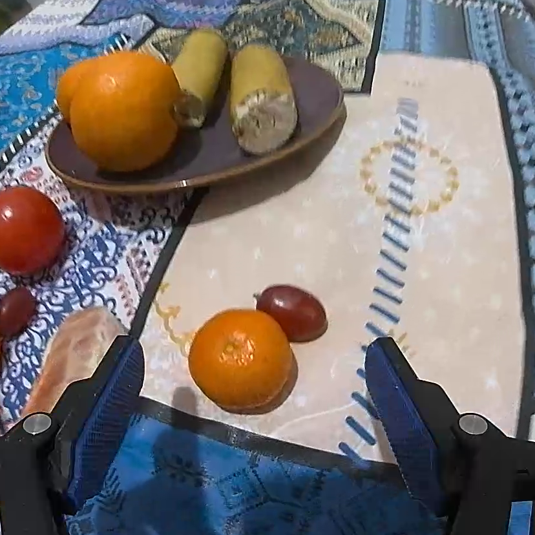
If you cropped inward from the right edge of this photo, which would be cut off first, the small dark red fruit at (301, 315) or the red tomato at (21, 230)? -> the small dark red fruit
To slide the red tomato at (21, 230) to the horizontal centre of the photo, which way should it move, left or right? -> right
